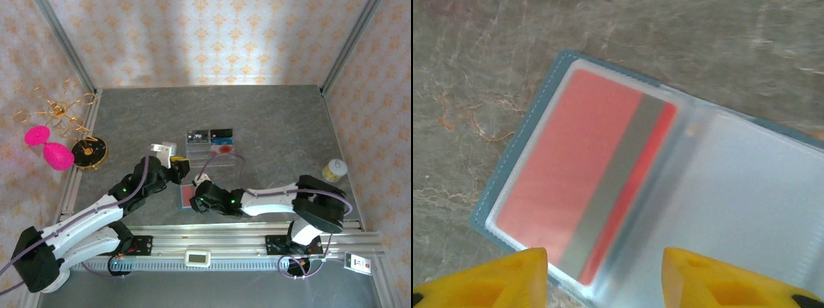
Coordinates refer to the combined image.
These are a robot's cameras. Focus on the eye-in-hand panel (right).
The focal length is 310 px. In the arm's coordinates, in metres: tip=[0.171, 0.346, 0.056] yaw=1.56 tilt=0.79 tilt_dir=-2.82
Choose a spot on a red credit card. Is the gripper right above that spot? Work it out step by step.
Red credit card: pixel (578, 173)
Going straight down, the gripper lands at: (631, 255)
Gap right in the image ~ -0.023 m
Gap up in the image ~ 0.035 m
Image right, in the arm's axes = (cos(yaw), sin(yaw)) = (cos(1.56), sin(1.56)) = (0.011, 1.000)
Image up, in the arm's axes = (-sin(yaw), cos(yaw)) = (-1.000, 0.011)
Move = gap right * image right + gap up * image up = -0.023 * (0.011, 1.000) + 0.035 * (-1.000, 0.011) = (-0.035, -0.023) m
Target = tip + move = (0.171, 0.346) + (-0.035, -0.023) = (0.136, 0.323) m
Distance to move = sqrt((-0.035)**2 + (-0.023)**2) = 0.042 m
Lined up (within 0.02 m)? 0.042 >= 0.02, so no
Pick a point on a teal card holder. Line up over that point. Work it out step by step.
Teal card holder: pixel (519, 137)
Going straight down, the gripper lands at: (631, 255)
Gap right in the image ~ -0.060 m
Gap up in the image ~ 0.057 m
Image right, in the arm's axes = (cos(yaw), sin(yaw)) = (cos(1.56), sin(1.56)) = (0.011, 1.000)
Image up, in the arm's axes = (-sin(yaw), cos(yaw)) = (-1.000, 0.011)
Move = gap right * image right + gap up * image up = -0.060 * (0.011, 1.000) + 0.057 * (-1.000, 0.011) = (-0.058, -0.059) m
Target = tip + move = (0.171, 0.346) + (-0.058, -0.059) = (0.113, 0.287) m
Distance to move = sqrt((-0.058)**2 + (-0.059)**2) = 0.083 m
Lined up before moving (within 0.02 m)? 0.083 >= 0.02, so no
